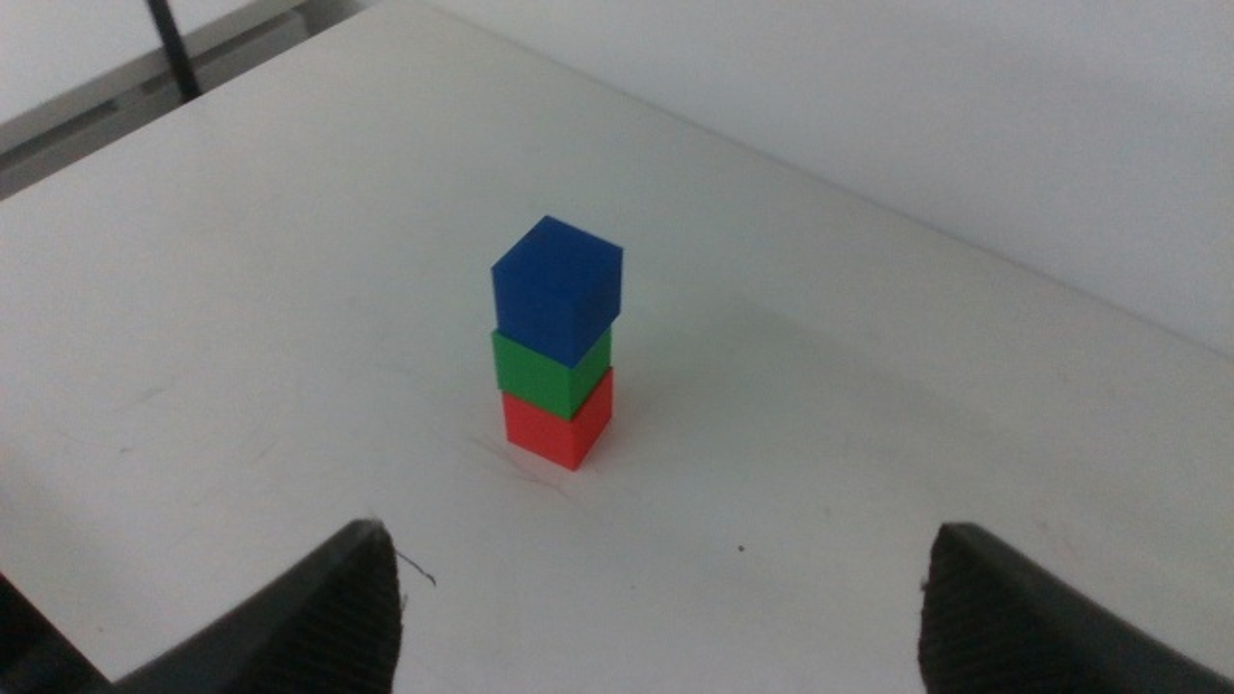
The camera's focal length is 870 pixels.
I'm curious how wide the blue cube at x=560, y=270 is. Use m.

0.070 metres

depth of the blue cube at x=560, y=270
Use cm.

45.4 centimetres

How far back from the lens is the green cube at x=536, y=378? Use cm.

49.2 centimetres

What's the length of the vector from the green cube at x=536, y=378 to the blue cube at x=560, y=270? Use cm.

7.1 centimetres

